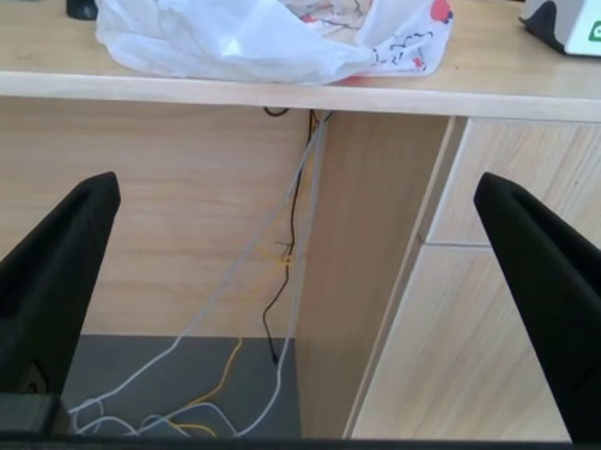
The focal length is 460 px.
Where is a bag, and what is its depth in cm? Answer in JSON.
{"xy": [193, 21], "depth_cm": 23.8}
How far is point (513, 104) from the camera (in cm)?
33.9
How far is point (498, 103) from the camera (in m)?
0.34
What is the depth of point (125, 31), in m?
0.33
